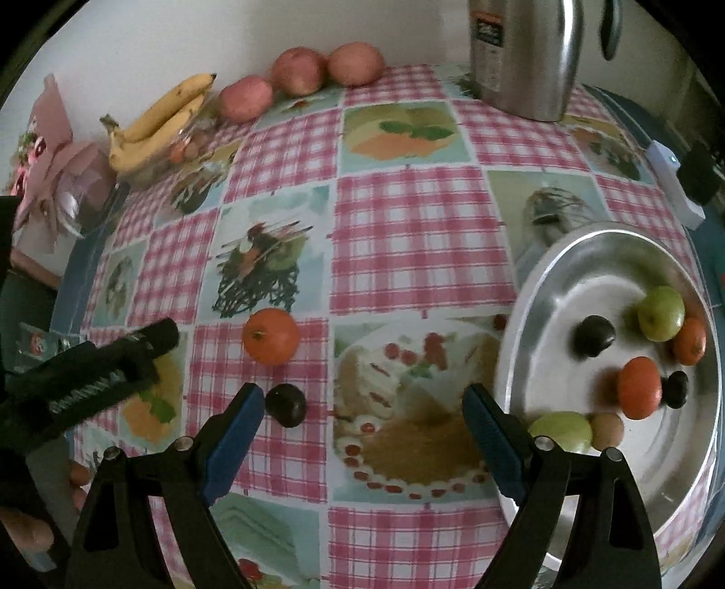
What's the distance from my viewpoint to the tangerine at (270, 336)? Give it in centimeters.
15.9 cm
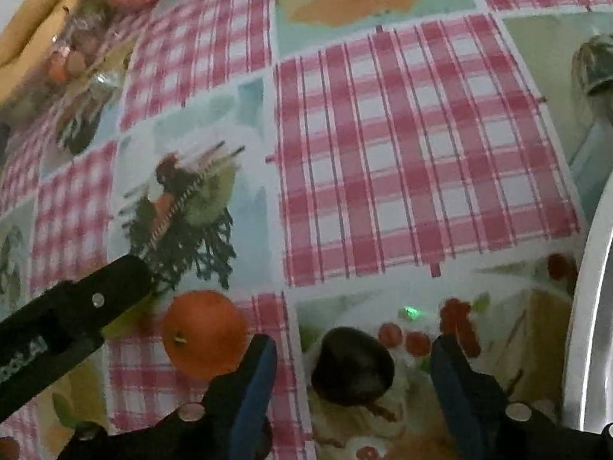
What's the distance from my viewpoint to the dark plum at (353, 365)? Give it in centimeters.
11.8 cm
